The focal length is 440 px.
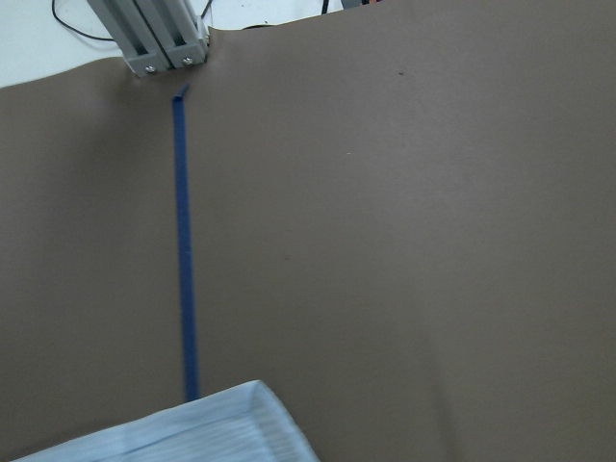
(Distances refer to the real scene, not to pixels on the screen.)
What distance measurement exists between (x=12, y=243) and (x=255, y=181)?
200 millimetres

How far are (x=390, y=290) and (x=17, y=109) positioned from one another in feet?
1.195

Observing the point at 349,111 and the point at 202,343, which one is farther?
the point at 349,111

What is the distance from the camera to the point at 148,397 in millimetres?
297

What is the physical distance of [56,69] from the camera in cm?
55.2

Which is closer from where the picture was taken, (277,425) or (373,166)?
(277,425)

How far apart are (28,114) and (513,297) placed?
0.424m

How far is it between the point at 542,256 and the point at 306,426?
190 millimetres

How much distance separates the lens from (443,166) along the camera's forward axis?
1.075 feet

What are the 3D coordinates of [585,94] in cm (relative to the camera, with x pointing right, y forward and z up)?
(20.7, 33.2, 10.1)

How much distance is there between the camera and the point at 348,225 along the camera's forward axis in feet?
1.054

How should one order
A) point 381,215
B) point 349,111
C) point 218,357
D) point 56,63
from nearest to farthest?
point 218,357 < point 381,215 < point 349,111 < point 56,63

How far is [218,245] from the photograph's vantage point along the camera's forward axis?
32.8 centimetres

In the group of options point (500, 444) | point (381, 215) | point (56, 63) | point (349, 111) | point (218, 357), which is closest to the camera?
point (500, 444)

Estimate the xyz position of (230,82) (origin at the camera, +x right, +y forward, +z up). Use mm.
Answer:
(-67, 378, 125)

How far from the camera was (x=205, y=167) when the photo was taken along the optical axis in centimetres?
35.2

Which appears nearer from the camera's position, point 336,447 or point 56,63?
point 336,447

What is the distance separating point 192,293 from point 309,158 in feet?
0.437

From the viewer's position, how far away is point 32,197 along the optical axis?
365 mm

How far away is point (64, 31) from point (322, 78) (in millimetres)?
408

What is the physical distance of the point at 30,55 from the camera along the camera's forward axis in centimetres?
56.6

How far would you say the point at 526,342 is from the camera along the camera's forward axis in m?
0.279

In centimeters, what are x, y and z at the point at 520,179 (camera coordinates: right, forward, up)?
(15.0, 31.6, 3.6)
